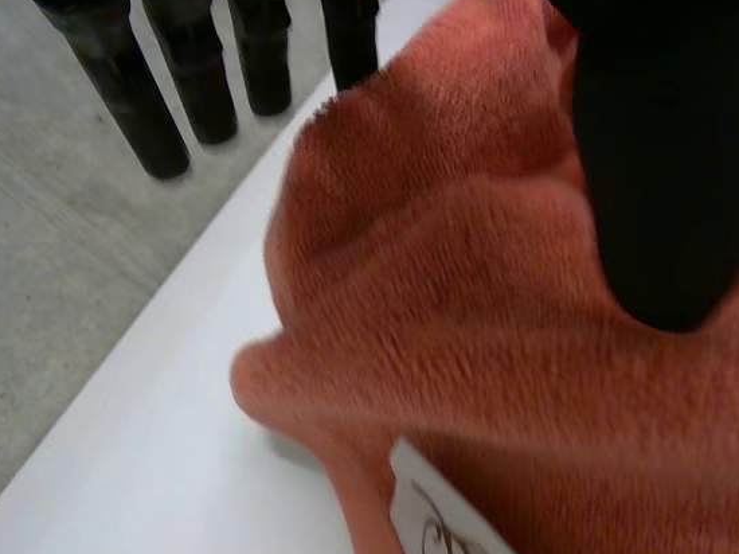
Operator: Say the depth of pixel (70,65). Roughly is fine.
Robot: about 50cm
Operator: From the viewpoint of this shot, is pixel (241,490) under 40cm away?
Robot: yes
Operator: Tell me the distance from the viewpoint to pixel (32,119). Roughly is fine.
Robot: about 48cm
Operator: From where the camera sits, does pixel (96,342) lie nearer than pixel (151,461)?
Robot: no
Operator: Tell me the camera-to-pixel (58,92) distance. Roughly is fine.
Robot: about 50cm
